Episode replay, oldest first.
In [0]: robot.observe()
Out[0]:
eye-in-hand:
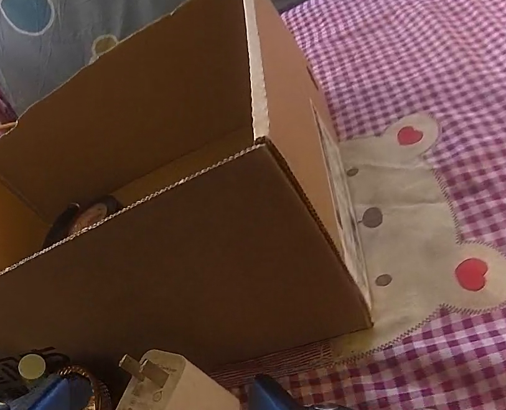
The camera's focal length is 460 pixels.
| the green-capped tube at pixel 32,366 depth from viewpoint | 21 cm |
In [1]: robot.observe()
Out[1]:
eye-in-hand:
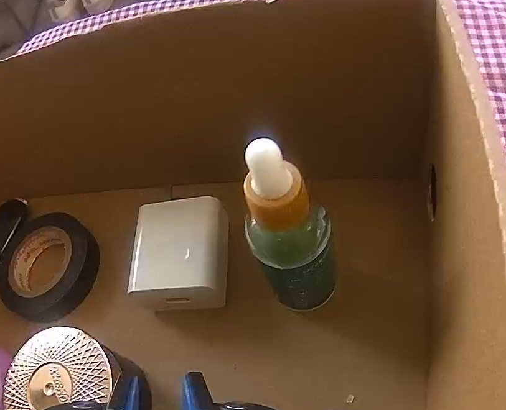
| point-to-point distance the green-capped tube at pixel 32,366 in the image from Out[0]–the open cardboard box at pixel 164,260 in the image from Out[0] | 12 cm |
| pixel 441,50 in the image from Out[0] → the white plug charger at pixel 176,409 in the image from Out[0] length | 29 cm |
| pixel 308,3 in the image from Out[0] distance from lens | 47 cm |
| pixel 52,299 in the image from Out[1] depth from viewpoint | 22 cm |
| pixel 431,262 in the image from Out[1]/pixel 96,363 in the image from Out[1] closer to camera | pixel 96,363 in the image from Out[1] |
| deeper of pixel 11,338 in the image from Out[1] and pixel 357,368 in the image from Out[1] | pixel 11,338 in the image from Out[1] |
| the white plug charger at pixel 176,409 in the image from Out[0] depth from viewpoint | 17 cm |
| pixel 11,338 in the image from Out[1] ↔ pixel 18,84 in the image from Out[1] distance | 14 cm |
